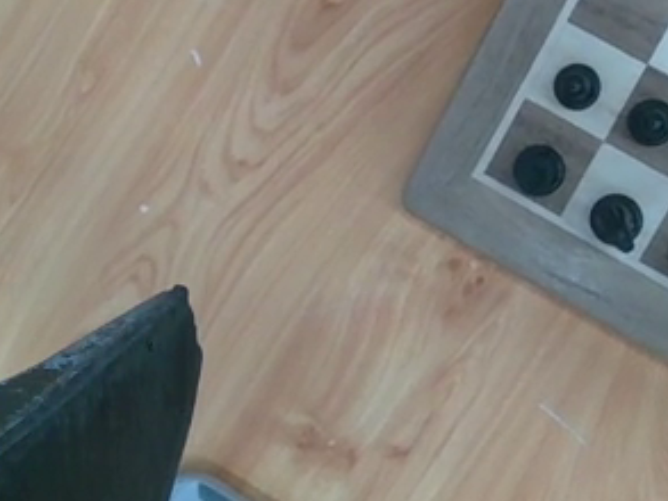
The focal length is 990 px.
real distance the surface at (436, 488) to the surface at (338, 201): 0.118 m
d_depth(the surface at (21, 183), the surface at (634, 276)): 0.092 m
the surface at (500, 401) depth value: 0.376 m
depth reading for the surface at (379, 185): 0.378 m
distance camera to the surface at (338, 201): 0.384 m
